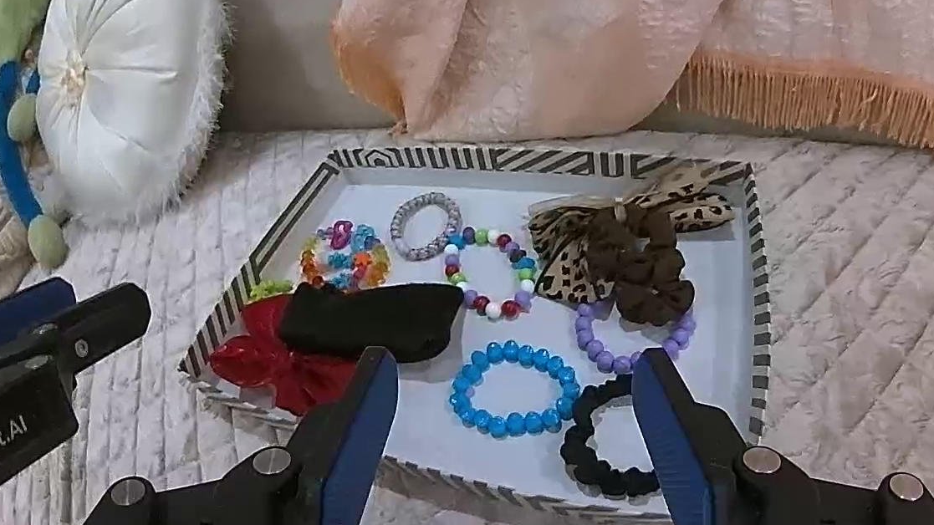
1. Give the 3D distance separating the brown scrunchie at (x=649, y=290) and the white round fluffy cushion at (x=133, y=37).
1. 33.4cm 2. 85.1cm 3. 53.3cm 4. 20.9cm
3
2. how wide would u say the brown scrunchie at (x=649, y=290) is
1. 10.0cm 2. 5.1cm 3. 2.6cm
2
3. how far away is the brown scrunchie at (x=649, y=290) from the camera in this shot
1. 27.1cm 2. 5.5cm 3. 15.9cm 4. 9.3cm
1
